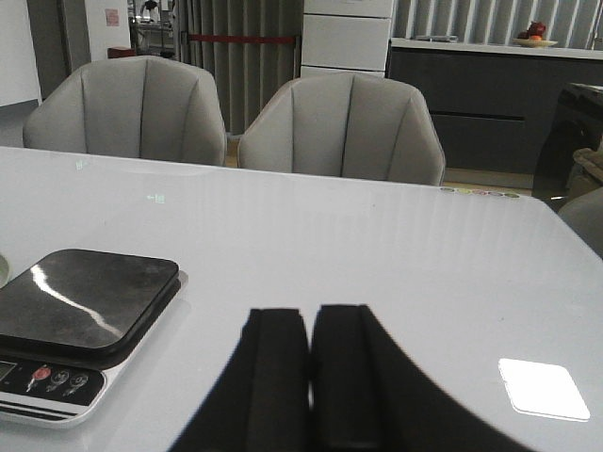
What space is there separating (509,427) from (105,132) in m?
1.14

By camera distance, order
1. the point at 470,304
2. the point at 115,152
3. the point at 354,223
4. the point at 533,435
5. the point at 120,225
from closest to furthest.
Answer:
the point at 533,435, the point at 470,304, the point at 120,225, the point at 354,223, the point at 115,152

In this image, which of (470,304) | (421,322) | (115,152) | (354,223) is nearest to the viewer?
(421,322)

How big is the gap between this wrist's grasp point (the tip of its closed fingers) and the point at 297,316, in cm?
1.3

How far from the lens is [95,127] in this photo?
3.926 ft

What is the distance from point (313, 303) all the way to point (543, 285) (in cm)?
27.6

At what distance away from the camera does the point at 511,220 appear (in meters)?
0.73

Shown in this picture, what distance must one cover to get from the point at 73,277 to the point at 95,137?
86.9cm

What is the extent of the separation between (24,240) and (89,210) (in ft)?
0.37

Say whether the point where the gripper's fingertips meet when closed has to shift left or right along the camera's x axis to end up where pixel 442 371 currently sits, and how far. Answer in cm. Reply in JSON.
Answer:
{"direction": "right", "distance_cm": 12.0}

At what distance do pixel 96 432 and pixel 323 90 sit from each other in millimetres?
989

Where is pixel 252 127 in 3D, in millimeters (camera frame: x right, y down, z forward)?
(-112, -210, 1114)

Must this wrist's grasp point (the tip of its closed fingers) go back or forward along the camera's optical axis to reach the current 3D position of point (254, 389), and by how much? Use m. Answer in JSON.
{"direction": "back", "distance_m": 0.036}

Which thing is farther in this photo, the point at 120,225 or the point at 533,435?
the point at 120,225

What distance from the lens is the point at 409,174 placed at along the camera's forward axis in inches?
41.97

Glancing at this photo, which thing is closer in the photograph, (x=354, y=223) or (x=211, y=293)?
(x=211, y=293)

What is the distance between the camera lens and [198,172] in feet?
2.87

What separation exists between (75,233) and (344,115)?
747mm

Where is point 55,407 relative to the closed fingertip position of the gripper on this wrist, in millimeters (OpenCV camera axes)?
(-163, 95, 191)

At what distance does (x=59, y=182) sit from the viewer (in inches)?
30.97

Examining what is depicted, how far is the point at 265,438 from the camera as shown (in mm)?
69

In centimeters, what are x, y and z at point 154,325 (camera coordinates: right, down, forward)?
(-12.2, 9.4, 39.8)

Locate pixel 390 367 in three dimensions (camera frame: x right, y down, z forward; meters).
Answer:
(0.017, 0.028, 0.086)

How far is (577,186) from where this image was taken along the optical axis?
5.104ft

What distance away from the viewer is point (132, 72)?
121.8cm

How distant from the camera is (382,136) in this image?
1121 mm

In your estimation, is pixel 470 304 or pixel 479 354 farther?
pixel 470 304
